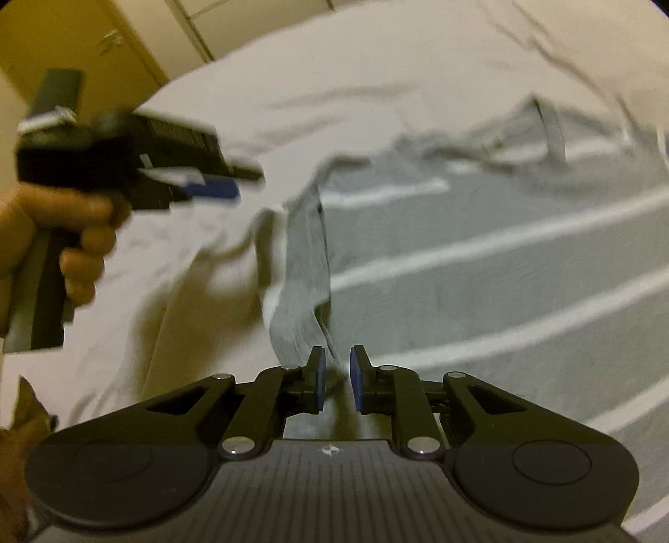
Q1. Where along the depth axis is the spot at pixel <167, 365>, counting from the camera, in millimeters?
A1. 243

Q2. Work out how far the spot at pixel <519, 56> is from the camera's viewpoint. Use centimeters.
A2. 33.2

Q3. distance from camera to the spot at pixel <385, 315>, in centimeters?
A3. 21.3

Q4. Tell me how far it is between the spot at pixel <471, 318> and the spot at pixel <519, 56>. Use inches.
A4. 18.3

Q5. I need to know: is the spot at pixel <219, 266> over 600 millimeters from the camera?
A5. no

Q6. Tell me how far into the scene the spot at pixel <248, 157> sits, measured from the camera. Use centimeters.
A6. 35.6

